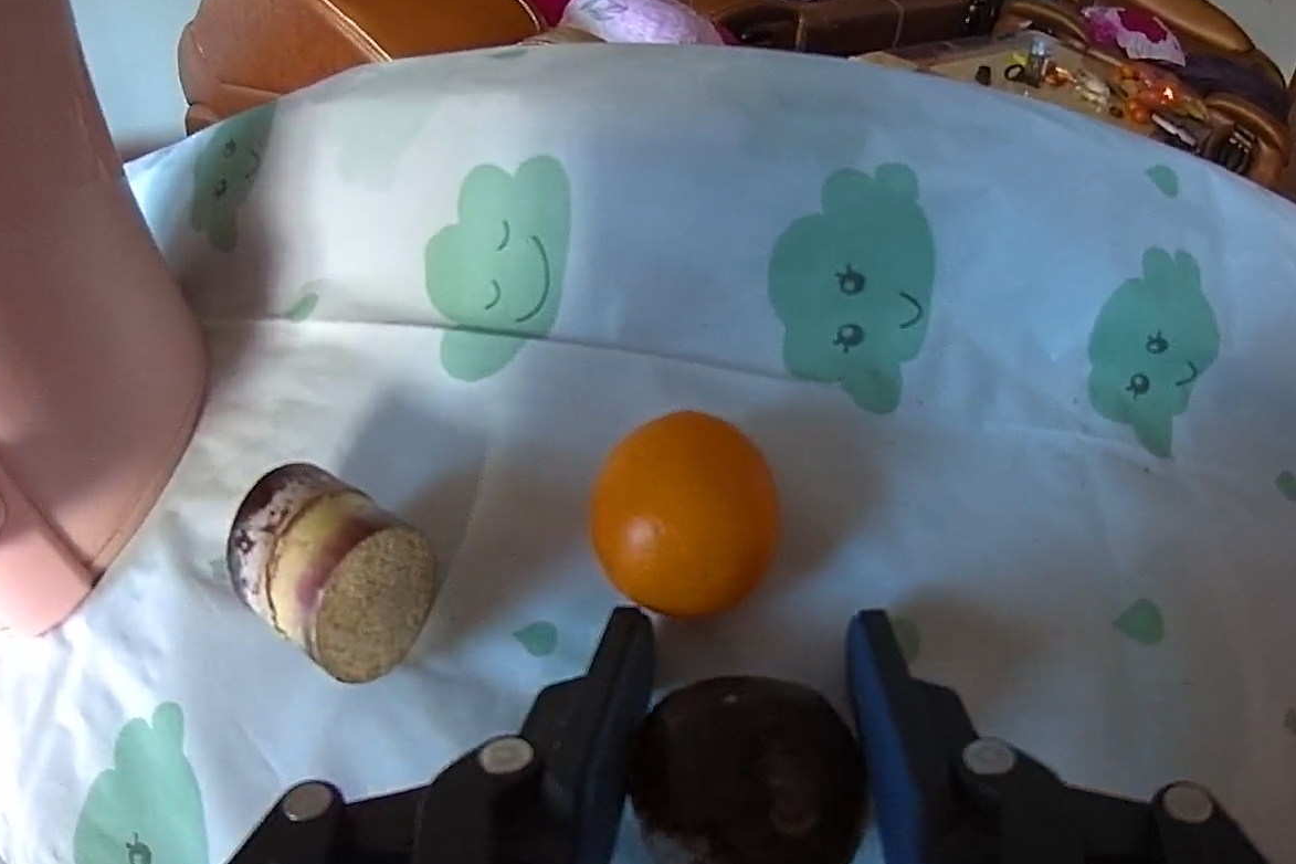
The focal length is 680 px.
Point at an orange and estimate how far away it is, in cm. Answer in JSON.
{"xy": [685, 513], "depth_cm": 11.3}
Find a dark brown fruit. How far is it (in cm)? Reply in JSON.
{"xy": [748, 786], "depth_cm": 8.6}
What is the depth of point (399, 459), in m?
0.144
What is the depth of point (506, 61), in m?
0.169
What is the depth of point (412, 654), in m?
0.116
